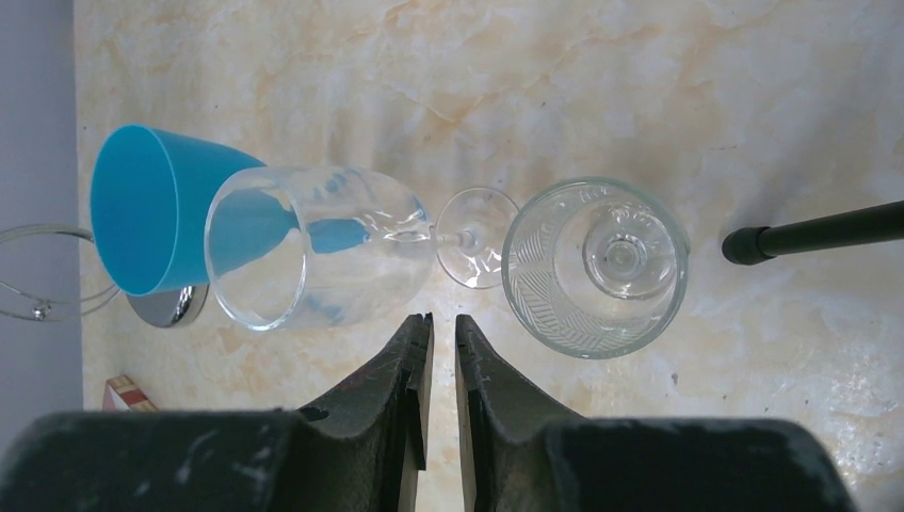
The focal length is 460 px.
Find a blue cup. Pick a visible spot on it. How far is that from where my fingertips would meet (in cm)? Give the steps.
Where the fingertips would meet: pixel (439, 322), depth ≈ 14.9 cm
Blue cup: pixel (155, 219), depth ≈ 26.3 cm
Forward = object depth - fingertip depth = 26.3 - 14.9 = 11.4 cm
Right of the fingertips ≈ -16.7 cm
Down from the fingertips ≈ -4.3 cm
Distance = √(forward² + right² + down²) = √(11.4² + (-16.7)² + (-4.3)²) = 20.7 cm
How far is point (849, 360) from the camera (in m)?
0.221
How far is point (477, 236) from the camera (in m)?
0.317
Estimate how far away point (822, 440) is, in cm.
22.9
